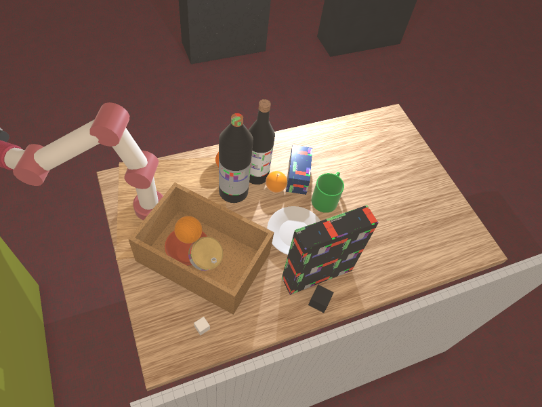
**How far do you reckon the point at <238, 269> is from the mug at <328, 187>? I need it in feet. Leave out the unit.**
1.2

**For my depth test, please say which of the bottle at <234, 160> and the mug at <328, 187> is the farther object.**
mug

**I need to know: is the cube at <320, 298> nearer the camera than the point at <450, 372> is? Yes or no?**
Yes.

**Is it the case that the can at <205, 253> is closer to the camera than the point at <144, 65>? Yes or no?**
Yes.

